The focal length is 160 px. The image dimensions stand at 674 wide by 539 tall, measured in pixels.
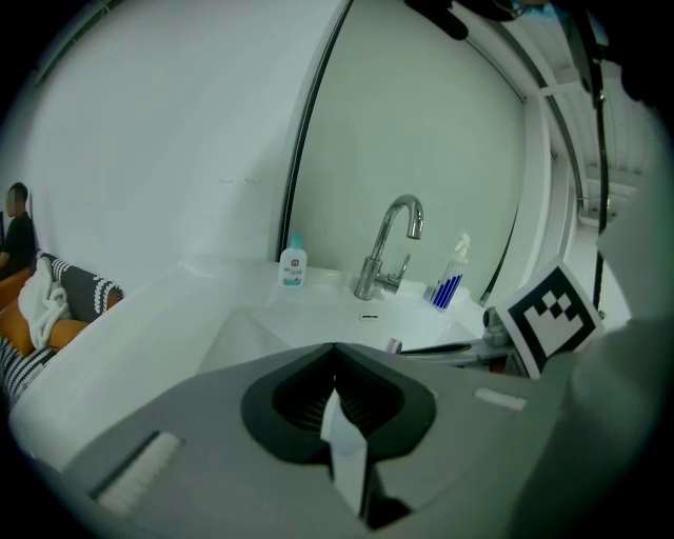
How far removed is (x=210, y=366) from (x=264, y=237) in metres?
0.304

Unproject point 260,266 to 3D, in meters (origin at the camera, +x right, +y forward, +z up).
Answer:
(-0.198, 0.384, 0.004)

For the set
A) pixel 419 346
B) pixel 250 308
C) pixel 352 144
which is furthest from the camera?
pixel 352 144

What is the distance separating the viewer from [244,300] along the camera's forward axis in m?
0.303

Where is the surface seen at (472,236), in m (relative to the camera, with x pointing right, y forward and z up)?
(0.737, 0.712, 0.178)

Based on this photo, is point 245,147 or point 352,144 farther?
point 352,144

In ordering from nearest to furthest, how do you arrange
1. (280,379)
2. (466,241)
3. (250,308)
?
(280,379), (250,308), (466,241)

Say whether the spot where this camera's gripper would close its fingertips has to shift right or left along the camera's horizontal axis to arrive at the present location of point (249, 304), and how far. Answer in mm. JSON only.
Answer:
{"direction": "left", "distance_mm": 190}

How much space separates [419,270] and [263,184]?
0.704 metres

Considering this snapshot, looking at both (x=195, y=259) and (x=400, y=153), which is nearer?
(x=195, y=259)

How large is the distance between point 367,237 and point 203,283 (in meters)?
0.538

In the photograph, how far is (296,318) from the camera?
33.0cm

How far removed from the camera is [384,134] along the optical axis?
1.571ft

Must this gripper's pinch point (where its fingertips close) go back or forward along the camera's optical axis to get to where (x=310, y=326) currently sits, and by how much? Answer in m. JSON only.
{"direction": "forward", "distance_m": 0.230}

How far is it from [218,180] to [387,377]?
1.590 feet

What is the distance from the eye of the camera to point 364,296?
0.403 meters

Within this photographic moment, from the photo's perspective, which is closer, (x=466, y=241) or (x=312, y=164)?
(x=466, y=241)

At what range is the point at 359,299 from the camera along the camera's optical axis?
1.330 feet

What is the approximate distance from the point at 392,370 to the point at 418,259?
708 millimetres

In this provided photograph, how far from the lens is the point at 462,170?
0.578m

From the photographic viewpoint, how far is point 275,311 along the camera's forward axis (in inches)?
12.37

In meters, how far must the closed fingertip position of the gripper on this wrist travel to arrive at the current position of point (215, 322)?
0.251

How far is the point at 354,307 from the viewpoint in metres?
0.374

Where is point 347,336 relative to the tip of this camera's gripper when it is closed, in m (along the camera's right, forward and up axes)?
(0.014, 0.253, -0.109)

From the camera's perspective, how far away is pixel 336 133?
454mm

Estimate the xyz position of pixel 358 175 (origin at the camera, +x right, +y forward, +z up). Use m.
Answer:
(0.073, 0.517, 0.334)

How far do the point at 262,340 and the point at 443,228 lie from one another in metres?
0.826
